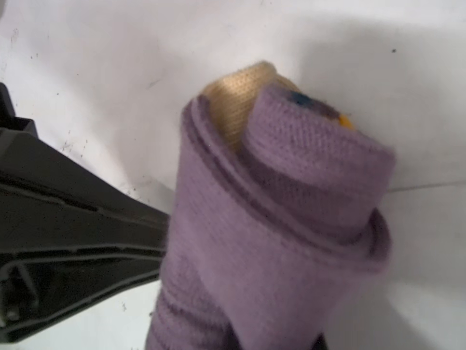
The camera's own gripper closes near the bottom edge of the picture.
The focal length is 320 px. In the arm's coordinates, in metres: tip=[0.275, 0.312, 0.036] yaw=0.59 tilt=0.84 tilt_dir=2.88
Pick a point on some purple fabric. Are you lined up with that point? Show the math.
Purple fabric: at (280, 236)
Spot straight below the gripper: (310, 300)
Error right in the image ≈ 0.022 m (measured in the arm's xy plane; from this camera angle, the point appears left of the landing spot)
Error up in the image ≈ 0.029 m
Image right, in the arm's axes = (cos(yaw), sin(yaw)) = (cos(0.59), sin(0.59)) = (0.831, 0.556)
Image up, in the arm's axes = (-sin(yaw), cos(yaw)) = (-0.556, 0.831)
Move = error right · image right + error up · image up = 0.022 · (0.831, 0.556) + 0.029 · (-0.556, 0.831) = (0.002, 0.036) m
New position = tip + move = (0.275, 0.312) + (0.002, 0.036) = (0.277, 0.348) m
Distance to move = √(0.002² + 0.036²) = 0.036 m
Lined up (within 0.02 m)? 0.036 ≥ 0.02, so no
